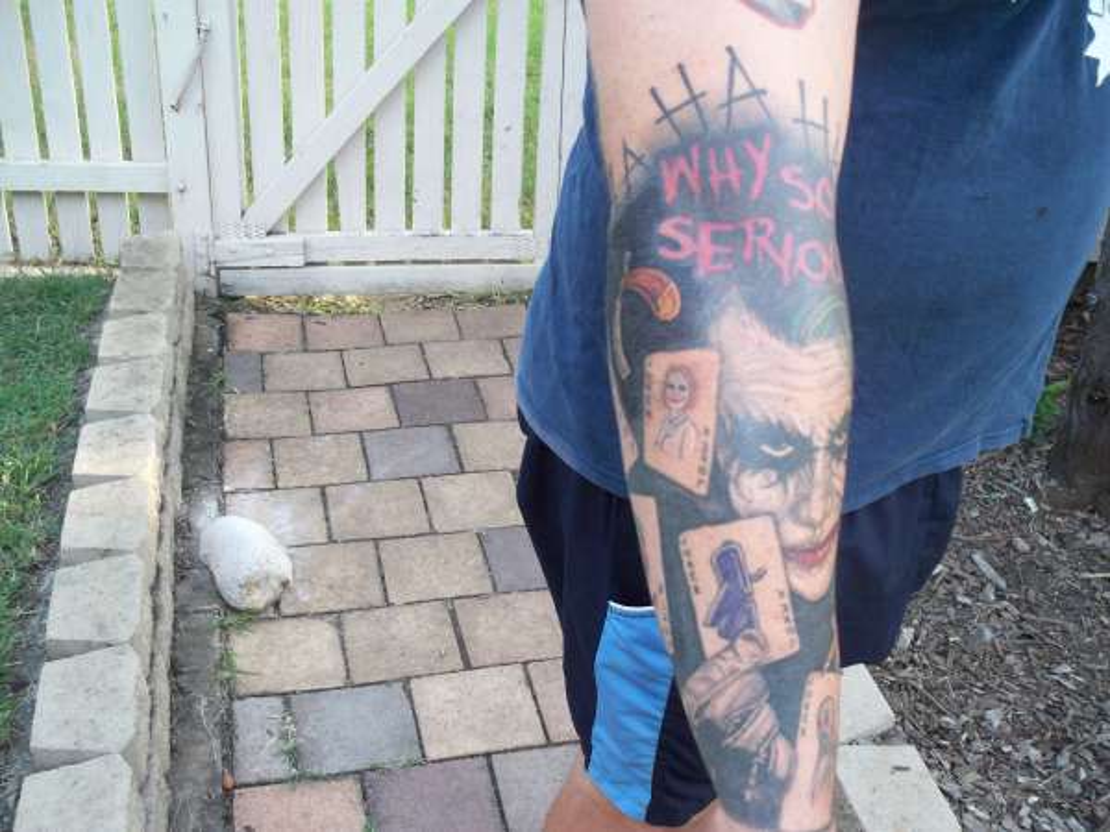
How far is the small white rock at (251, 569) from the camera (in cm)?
211.8
